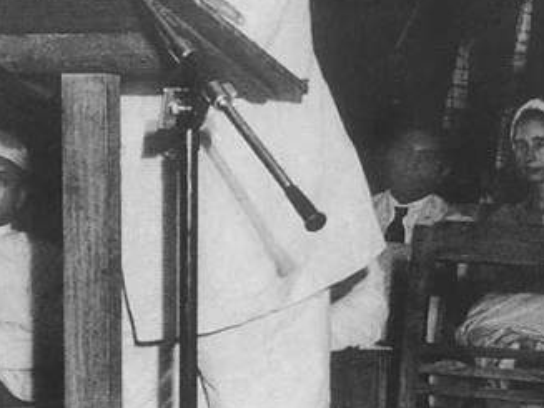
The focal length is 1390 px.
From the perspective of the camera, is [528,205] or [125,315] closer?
[125,315]

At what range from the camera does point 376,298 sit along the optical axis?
3391 millimetres

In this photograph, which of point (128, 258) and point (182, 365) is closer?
point (182, 365)

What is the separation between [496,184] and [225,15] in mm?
1738

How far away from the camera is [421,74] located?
366 cm

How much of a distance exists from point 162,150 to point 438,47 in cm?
104

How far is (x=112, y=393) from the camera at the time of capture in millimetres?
2104

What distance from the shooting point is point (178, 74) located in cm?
199

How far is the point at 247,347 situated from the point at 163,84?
35.0 inches

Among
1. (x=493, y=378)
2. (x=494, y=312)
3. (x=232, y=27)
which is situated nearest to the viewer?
(x=232, y=27)

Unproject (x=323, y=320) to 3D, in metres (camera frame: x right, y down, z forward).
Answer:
(0.10, 0.24, 2.88)

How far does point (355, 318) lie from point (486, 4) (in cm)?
86

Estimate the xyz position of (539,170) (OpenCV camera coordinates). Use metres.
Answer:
(0.68, -0.09, 3.58)

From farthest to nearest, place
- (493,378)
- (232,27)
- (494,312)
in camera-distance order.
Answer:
1. (494,312)
2. (493,378)
3. (232,27)

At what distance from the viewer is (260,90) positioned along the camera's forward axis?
2399 millimetres

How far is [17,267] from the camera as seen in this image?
3987mm

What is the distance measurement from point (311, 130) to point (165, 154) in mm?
309

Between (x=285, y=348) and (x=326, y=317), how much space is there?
11cm

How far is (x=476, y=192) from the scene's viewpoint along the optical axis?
368 centimetres

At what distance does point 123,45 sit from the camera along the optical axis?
2.06 m

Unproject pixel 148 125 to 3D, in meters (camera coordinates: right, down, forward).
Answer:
(-0.25, -0.16, 2.85)

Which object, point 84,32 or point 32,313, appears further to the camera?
point 32,313

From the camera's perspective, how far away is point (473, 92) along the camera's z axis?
3.60 m
